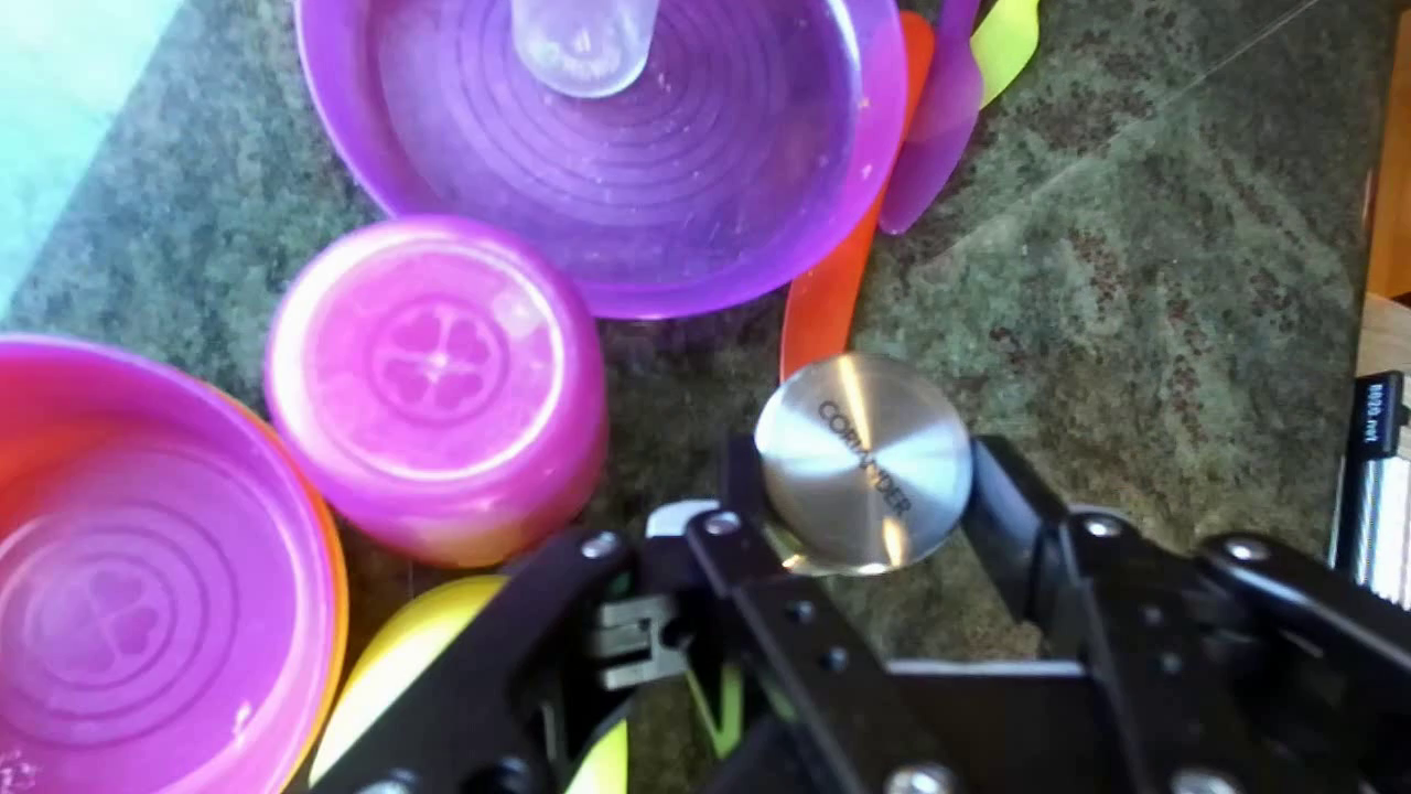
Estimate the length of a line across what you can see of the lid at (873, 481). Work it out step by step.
Actual span ≈ 4.3 cm
Edge pixels: (833, 359), (901, 565)
Span in the image = √((901 − 833)² + (565 − 359)²) = 217 px
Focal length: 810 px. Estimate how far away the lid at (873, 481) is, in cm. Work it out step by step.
Distance = focal length × actual span ÷ span in the image = 810 × 4.3 ÷ 217 = 16.1 cm
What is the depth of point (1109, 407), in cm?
29.0
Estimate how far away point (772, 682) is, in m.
0.09
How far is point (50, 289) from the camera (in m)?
0.22
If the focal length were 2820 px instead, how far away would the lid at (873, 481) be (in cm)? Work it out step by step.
Distance = focal length × actual span ÷ span in the image = 2820 × 4.3 ÷ 217 = 55.9 cm
